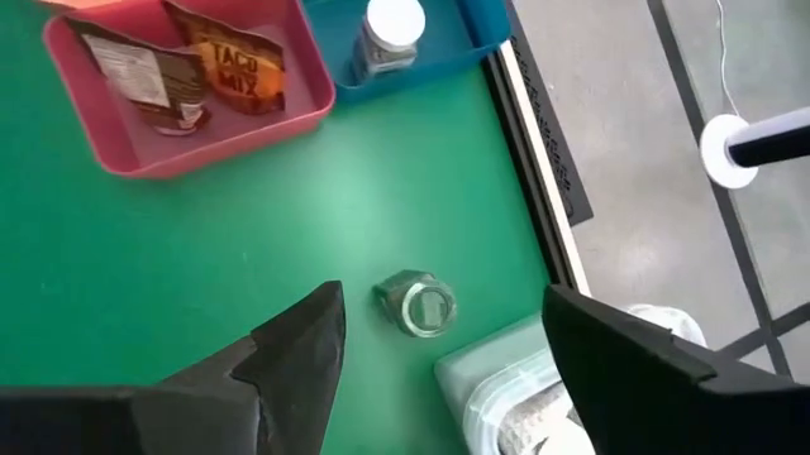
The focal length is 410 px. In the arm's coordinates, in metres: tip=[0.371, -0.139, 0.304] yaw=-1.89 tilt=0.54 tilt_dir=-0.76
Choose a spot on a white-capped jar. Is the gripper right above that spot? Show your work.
White-capped jar: pixel (392, 29)
Going straight down, the gripper lands at: (344, 287)
Gap right in the picture ~ 0.021 m
Gap up in the picture ~ 0.198 m
Picture right, in the arm's axes = (cos(yaw), sin(yaw)) = (cos(-1.89), sin(-1.89)) = (-0.314, -0.949)
Picture up, in the arm's axes = (-sin(yaw), cos(yaw)) = (0.949, -0.314)
Move = gap right * picture right + gap up * picture up = 0.021 * (-0.314, -0.949) + 0.198 * (0.949, -0.314) = (0.181, -0.082) m
New position = tip + move = (0.371, -0.139) + (0.181, -0.082) = (0.552, -0.221) m
Distance to move = sqrt(0.181**2 + (-0.082)**2) = 0.199 m
Lined up (within 0.02 m)? 0.199 >= 0.02, so no
